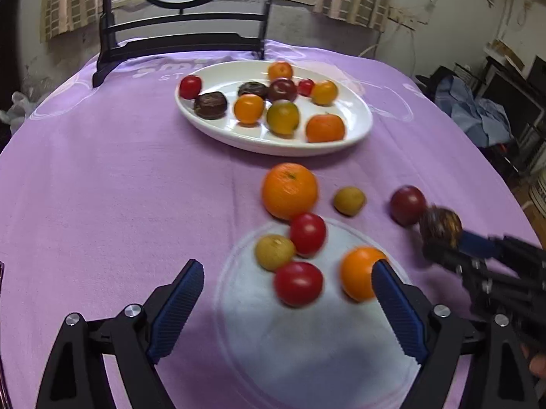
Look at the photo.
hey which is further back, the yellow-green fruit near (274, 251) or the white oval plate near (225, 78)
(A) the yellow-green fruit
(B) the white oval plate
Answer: B
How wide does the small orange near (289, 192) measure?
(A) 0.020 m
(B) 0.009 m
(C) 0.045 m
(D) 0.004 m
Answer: C
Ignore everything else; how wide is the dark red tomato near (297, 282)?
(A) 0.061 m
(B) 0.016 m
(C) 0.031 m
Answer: C
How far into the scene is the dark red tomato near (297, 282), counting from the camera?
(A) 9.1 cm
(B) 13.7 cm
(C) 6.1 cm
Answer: B
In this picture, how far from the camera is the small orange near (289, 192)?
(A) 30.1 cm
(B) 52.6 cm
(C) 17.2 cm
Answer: C
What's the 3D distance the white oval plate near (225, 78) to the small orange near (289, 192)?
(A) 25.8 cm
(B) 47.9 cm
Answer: A
